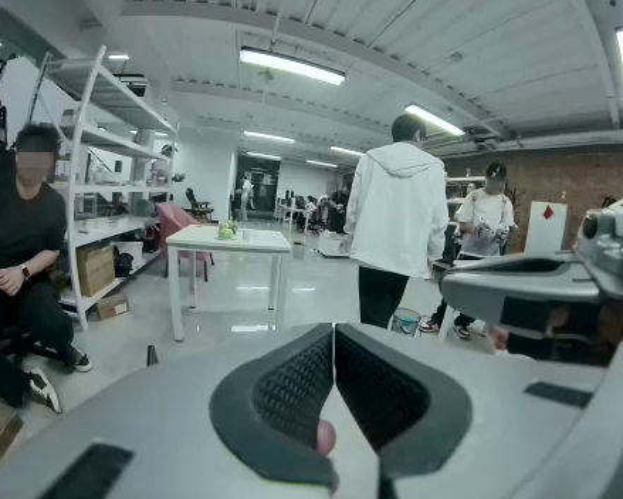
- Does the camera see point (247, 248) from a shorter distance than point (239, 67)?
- yes
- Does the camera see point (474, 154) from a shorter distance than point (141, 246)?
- no
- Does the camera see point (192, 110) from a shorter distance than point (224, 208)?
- yes
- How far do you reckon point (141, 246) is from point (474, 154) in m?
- 5.63 m
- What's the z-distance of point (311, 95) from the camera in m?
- 3.15 m
